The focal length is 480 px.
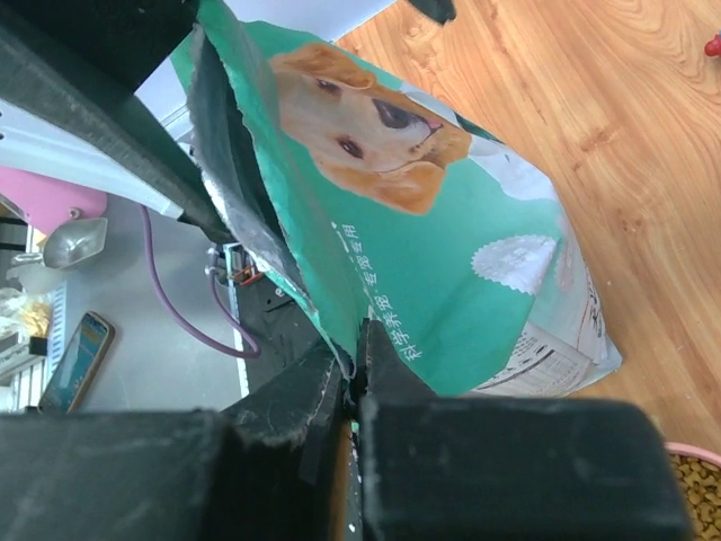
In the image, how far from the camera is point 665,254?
390 mm

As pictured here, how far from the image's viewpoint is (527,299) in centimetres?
19.5

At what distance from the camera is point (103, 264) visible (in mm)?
778

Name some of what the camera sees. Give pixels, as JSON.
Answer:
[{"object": "teal film", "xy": [434, 259]}]

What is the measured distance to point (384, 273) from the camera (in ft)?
0.576

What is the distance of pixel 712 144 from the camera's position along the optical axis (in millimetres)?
396

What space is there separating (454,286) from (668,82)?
14.94 inches

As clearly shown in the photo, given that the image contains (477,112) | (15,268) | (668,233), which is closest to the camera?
(668,233)

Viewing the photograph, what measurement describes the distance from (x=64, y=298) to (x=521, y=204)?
800mm

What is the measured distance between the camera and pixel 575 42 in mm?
486

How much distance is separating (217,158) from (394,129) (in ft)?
0.363

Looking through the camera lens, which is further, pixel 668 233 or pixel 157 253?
pixel 157 253

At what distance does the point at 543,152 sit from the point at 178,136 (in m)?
0.565

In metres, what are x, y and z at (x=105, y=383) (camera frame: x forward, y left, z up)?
(0.690, 0.359, -0.160)

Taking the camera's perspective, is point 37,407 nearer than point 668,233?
No

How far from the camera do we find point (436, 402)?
0.034 metres

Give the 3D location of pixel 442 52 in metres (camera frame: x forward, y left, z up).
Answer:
(0.568, -0.097, 0.259)

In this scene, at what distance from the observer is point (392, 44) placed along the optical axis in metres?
0.612
